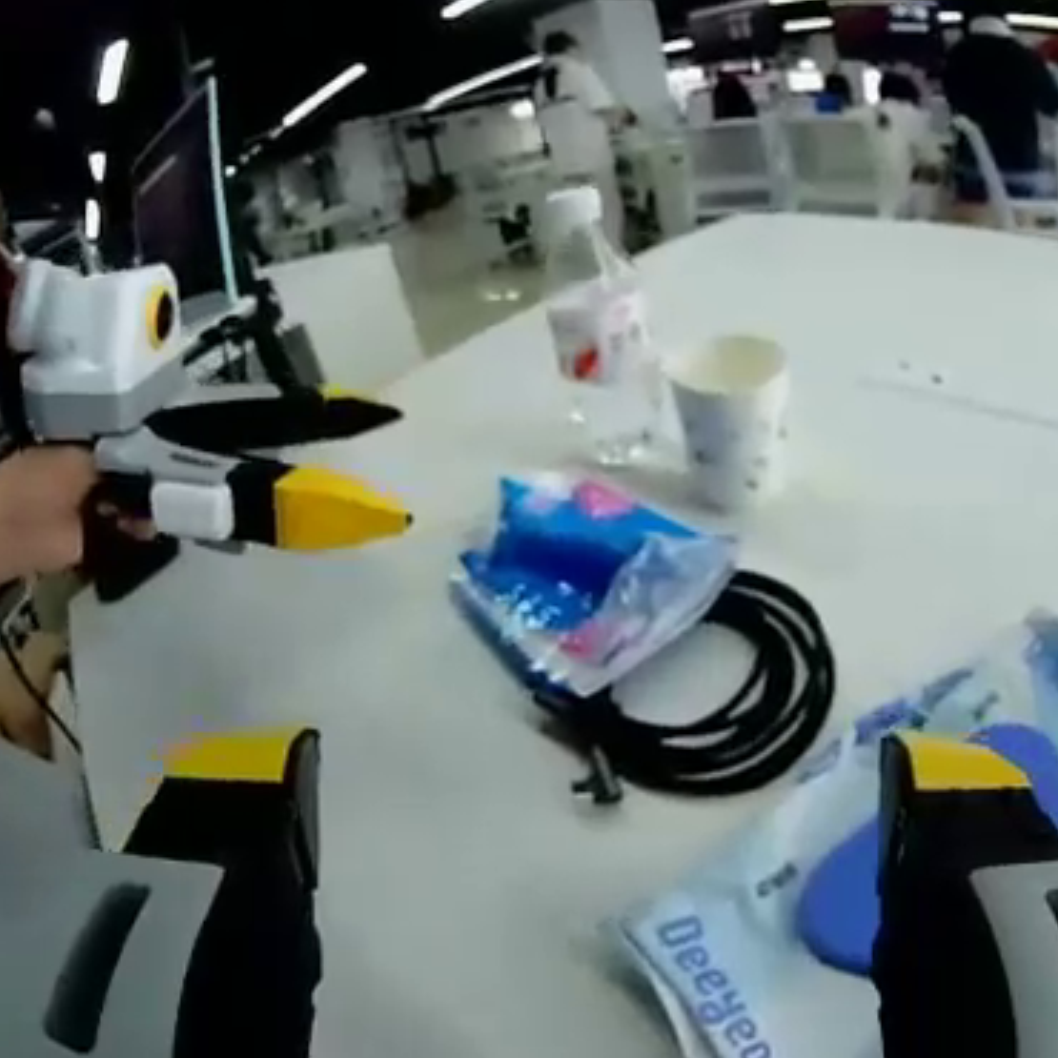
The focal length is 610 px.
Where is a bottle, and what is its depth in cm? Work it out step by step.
Location: (607, 361)
Opposite edges: (554, 336), (643, 315)
Apparent span = sqrt((643 - 554)^2 + (336 - 315)^2) = 91 px
Real span ≈ 5.4 cm
Depth = focal length * real span / apparent span = 610 * 5.4 / 91 = 36.2 cm
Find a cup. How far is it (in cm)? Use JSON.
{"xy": [713, 398], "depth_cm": 28.7}
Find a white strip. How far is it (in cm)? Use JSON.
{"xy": [353, 75], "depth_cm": 444.3}
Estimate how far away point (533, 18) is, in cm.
448.9
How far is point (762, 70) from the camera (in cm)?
272.5
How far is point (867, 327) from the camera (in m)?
0.504
